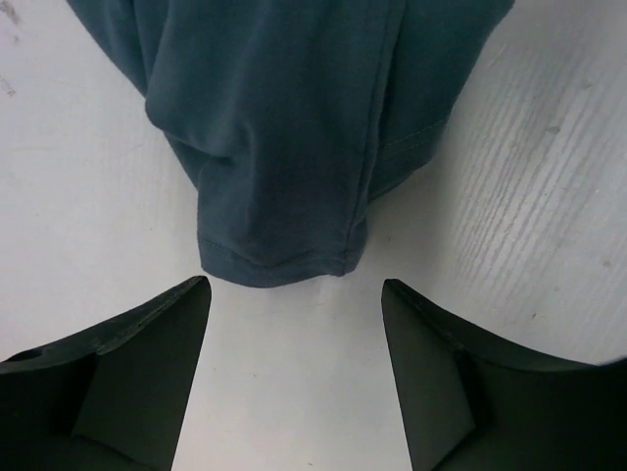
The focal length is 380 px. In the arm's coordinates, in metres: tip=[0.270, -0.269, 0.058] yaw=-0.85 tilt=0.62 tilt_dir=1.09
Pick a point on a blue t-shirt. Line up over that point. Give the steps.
Blue t-shirt: at (295, 108)
Going straight down, the gripper lands at: (307, 268)
Offset right in the picture ≈ 0.007 m (measured in the arm's xy plane; from this camera angle, the point appears left of the landing spot)
Offset up in the picture ≈ 0.064 m
Picture right, in the arm's axes = (cos(yaw), sin(yaw)) = (cos(-0.85), sin(-0.85)) = (0.660, -0.751)
Picture up, in the arm's axes = (-sin(yaw), cos(yaw)) = (0.751, 0.660)
Move = offset right × picture right + offset up × picture up = 0.007 × (0.660, -0.751) + 0.064 × (0.751, 0.660) = (0.053, 0.037) m
Target = tip + move = (0.270, -0.269) + (0.053, 0.037) = (0.323, -0.232) m
Length of the move = √(0.053² + 0.037²) = 0.065 m
Lined up before the move (within 0.02 m)? 0.065 ≥ 0.02, so no
